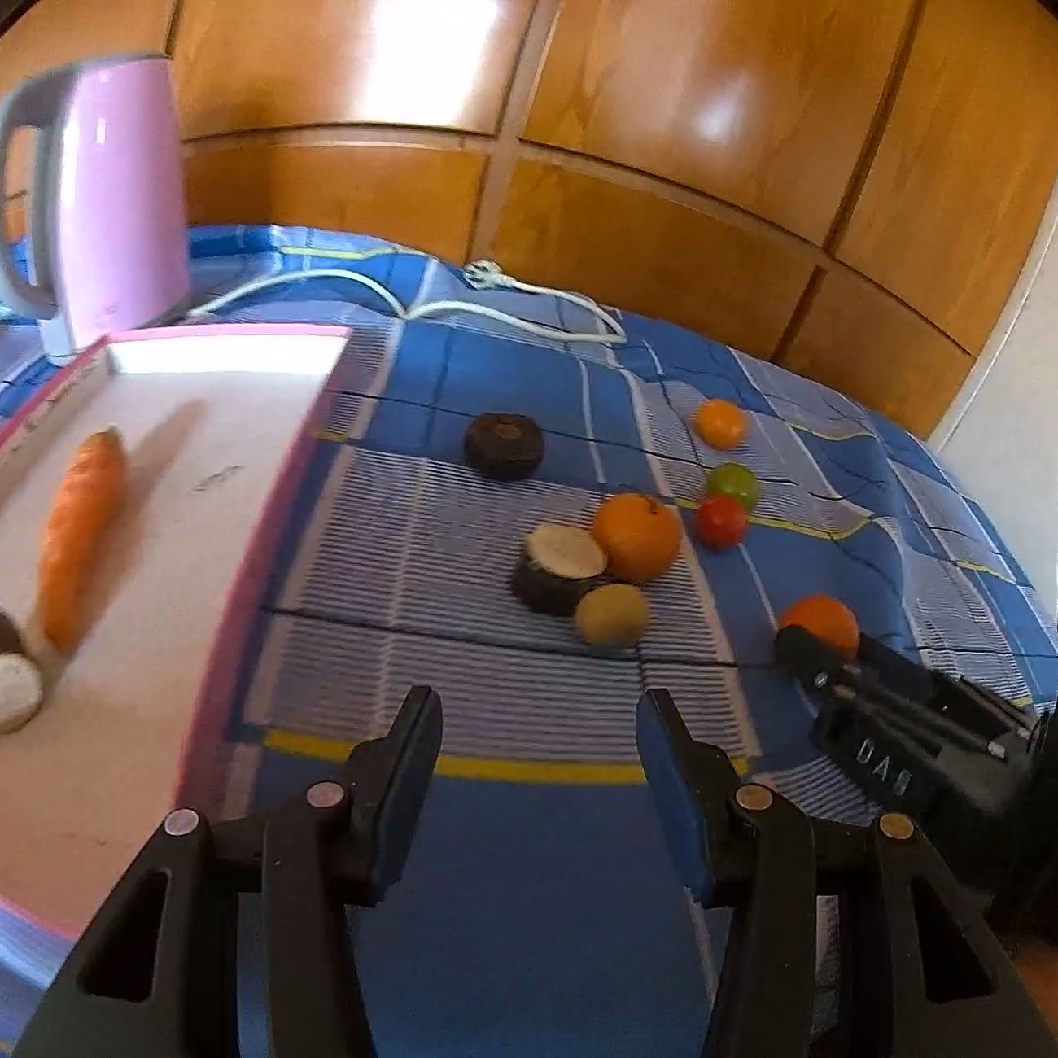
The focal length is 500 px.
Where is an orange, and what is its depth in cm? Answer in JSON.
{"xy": [638, 531], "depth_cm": 20.0}
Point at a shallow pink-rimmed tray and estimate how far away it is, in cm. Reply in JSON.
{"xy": [118, 721], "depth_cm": 11.0}
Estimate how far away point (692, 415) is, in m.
0.349
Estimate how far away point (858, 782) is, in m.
0.106
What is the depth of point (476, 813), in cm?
13.1
